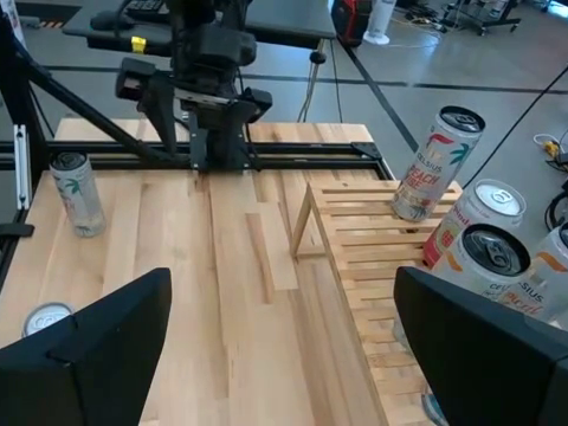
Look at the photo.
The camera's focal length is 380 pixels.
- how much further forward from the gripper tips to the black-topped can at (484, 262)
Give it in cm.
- Around 17.4 centimetres.
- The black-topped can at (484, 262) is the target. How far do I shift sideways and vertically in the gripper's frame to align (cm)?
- 17.5 centimetres to the right, 8.5 centimetres down.
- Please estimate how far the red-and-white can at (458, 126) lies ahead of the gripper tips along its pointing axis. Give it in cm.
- Around 35.8 centimetres.
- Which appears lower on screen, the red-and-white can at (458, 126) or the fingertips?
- The fingertips.
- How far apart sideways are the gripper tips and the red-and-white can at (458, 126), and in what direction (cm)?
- 23.2 centimetres to the right.
